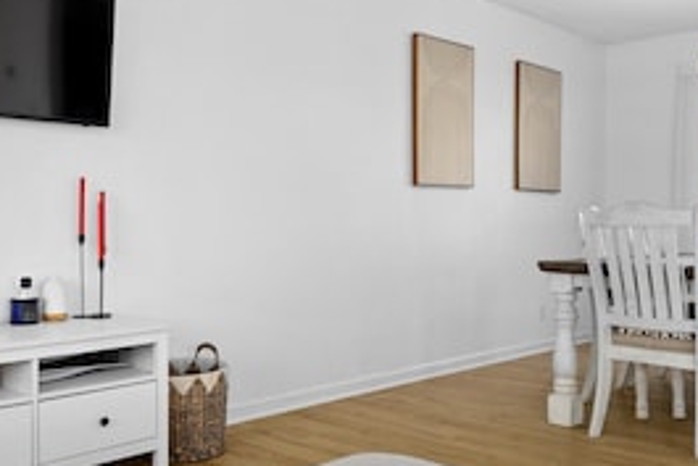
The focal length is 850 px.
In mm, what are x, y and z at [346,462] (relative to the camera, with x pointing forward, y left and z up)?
(1781, 9, -462)

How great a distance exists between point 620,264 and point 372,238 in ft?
4.88

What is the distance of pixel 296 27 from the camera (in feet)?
13.9

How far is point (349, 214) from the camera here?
457 centimetres

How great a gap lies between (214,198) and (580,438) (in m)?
1.90

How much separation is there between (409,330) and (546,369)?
0.99 meters

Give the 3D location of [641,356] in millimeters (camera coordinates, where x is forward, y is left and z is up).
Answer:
(3675, -1215, -505)

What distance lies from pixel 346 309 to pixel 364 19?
5.21 ft

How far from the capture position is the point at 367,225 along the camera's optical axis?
4698 mm

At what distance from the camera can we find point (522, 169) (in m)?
5.94

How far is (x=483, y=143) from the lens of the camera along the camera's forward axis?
5582mm

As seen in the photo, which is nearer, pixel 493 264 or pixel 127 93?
pixel 127 93

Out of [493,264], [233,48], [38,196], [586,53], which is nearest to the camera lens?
[38,196]

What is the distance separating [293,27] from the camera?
422cm

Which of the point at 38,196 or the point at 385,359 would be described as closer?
the point at 38,196

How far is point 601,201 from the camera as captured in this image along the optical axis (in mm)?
7040

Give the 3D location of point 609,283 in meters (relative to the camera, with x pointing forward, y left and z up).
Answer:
(3.79, -1.13, -0.21)

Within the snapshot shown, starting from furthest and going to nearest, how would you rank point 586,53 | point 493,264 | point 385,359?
1. point 586,53
2. point 493,264
3. point 385,359

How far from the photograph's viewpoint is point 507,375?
5.21 meters

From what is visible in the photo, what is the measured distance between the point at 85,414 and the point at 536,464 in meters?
1.69

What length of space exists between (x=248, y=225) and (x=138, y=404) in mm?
1193

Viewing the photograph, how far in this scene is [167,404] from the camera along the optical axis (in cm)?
316

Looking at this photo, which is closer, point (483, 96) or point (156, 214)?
point (156, 214)
